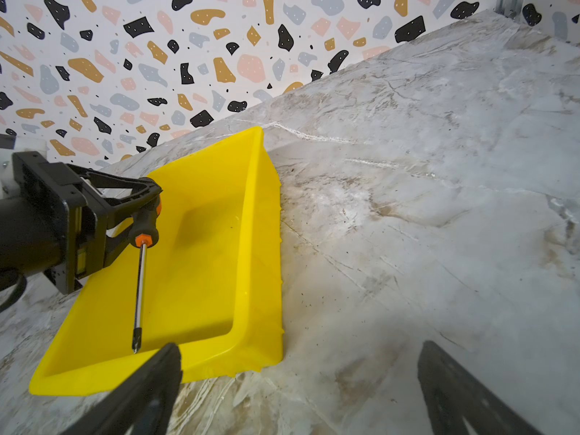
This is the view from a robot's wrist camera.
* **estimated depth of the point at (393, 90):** 0.373 meters
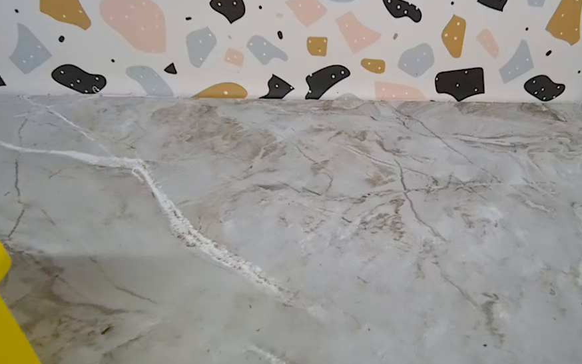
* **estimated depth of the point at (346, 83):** 0.493 meters
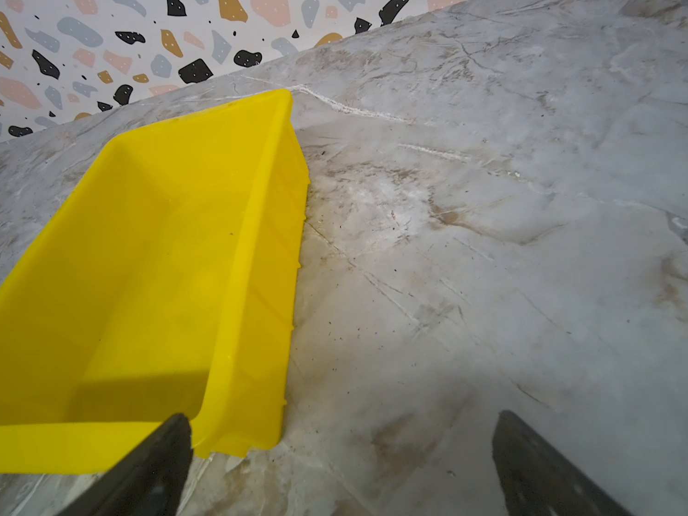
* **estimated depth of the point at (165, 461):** 0.082 meters
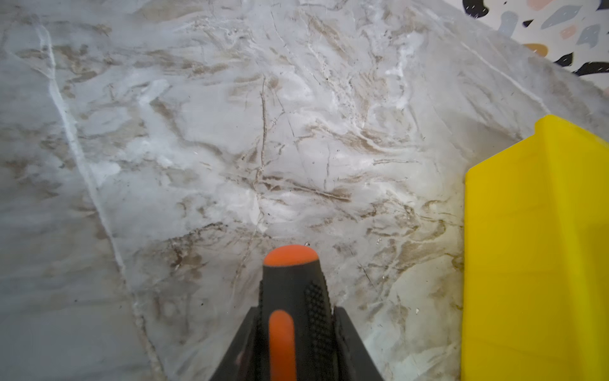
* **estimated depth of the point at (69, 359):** 0.119 meters
